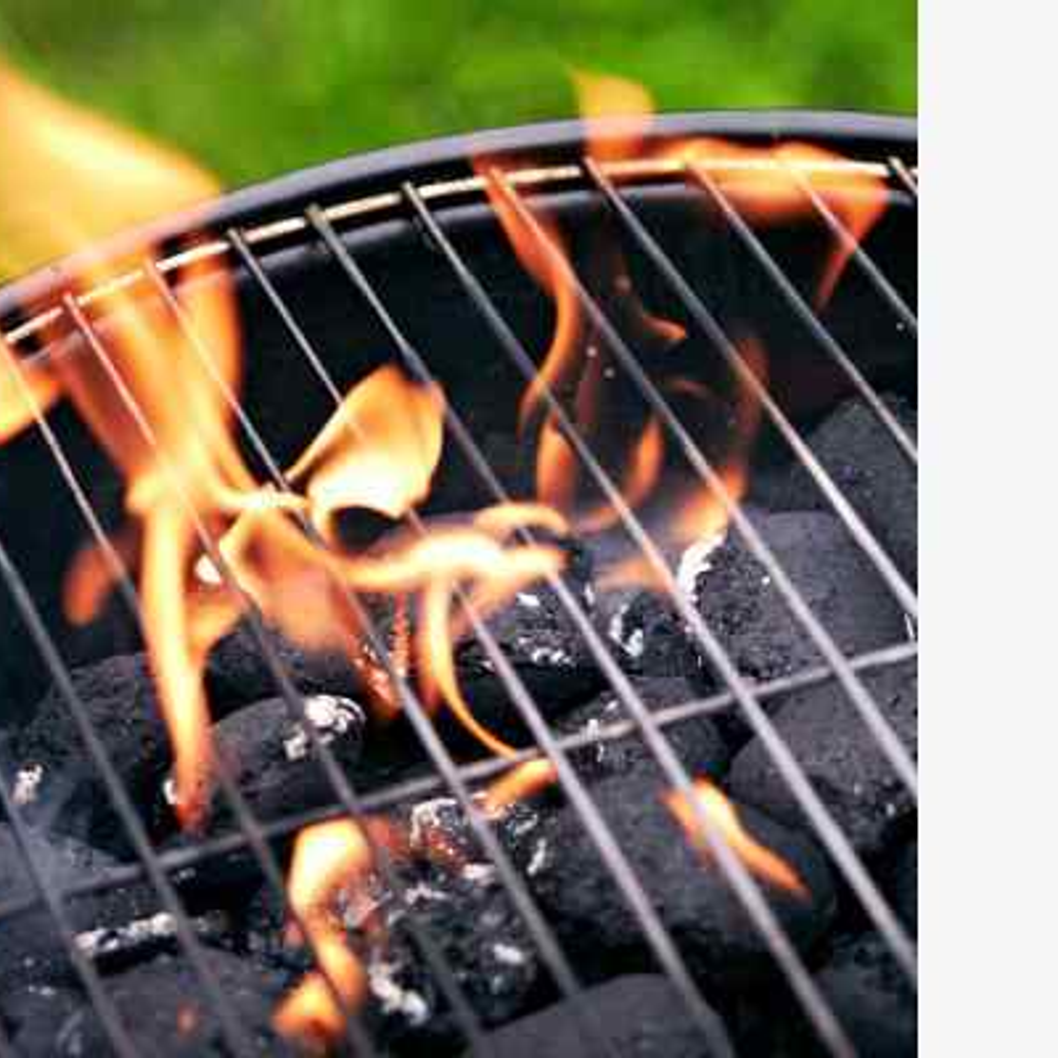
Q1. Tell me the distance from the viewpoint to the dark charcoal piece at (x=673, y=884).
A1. 543 mm

